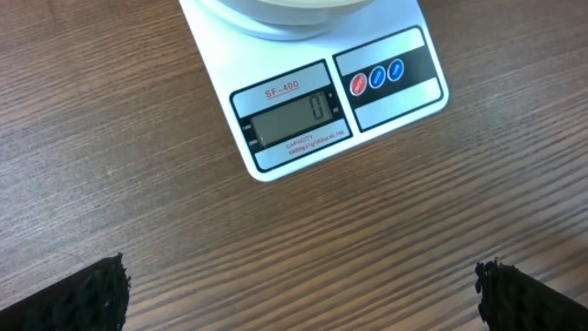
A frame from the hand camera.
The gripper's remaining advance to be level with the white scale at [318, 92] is 17 cm.
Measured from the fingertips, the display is 17 cm away.
